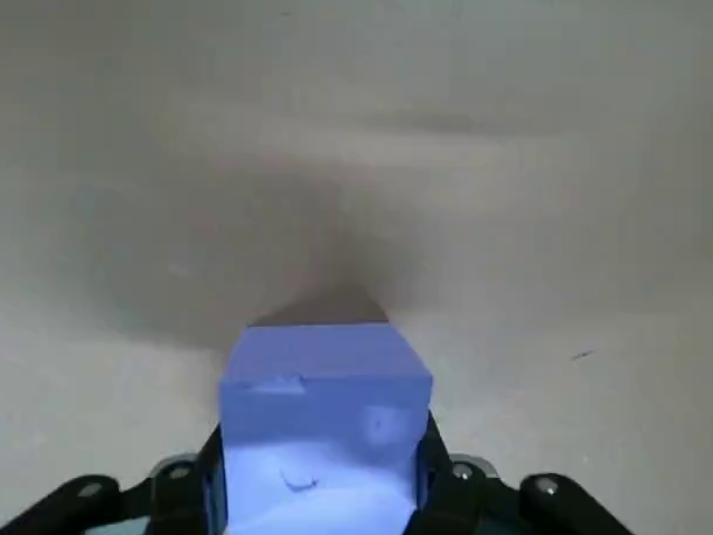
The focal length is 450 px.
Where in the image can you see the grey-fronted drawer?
I don't see any grey-fronted drawer in this image.

